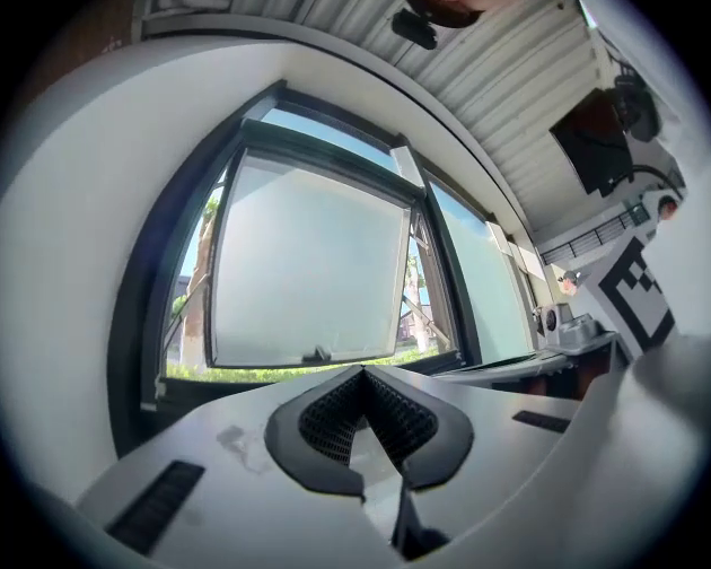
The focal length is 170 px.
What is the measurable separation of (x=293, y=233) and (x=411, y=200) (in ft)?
1.917

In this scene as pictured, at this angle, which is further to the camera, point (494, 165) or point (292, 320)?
point (494, 165)

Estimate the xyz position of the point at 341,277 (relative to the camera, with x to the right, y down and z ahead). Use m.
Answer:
(-0.059, -0.031, 0.708)

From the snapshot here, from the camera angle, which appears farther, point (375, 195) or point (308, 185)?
point (375, 195)

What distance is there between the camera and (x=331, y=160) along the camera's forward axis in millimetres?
568

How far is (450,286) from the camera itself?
24.24 inches

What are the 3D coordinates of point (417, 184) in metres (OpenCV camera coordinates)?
(0.337, -0.552, 0.829)

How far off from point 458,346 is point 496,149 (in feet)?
7.019

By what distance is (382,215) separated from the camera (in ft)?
2.585

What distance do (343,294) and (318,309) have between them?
123mm

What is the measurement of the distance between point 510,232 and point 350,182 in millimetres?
3002

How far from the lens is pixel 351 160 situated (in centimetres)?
57.8

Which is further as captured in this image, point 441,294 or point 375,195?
point 375,195

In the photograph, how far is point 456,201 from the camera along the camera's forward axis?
1.409 m

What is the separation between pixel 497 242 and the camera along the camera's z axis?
5.654 ft

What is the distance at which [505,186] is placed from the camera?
58.78 inches

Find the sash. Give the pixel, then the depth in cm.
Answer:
(306, 277), 64.0 cm

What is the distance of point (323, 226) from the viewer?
0.659 m
